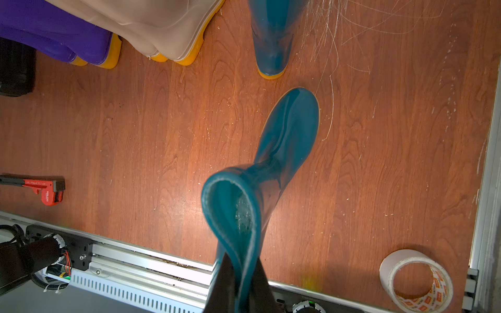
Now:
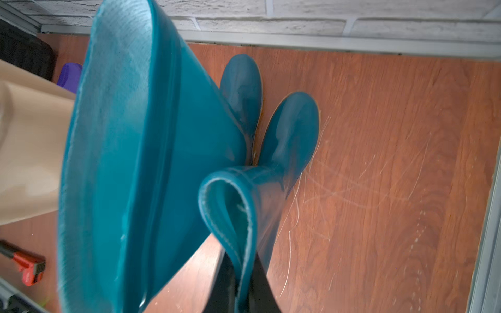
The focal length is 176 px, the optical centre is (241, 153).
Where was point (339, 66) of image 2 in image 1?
out of view
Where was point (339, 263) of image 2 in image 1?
[373, 94]
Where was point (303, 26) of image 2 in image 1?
out of view
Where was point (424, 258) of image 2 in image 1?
[447, 67]
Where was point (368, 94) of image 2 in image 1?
out of view
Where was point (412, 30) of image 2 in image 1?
out of view
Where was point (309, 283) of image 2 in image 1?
[347, 119]
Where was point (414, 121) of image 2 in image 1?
out of view
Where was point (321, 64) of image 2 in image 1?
out of view
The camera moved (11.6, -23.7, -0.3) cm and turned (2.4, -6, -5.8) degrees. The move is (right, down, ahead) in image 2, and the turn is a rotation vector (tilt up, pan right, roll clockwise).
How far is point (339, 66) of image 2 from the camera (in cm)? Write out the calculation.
In image 1: out of view, so can't triangulate
Estimated depth ≈ 31.1 cm
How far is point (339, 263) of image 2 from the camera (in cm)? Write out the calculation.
In image 1: (373, 94)
Lens distortion: small, but non-square pixels can throw off triangulation
Estimated depth ≈ 29.9 cm
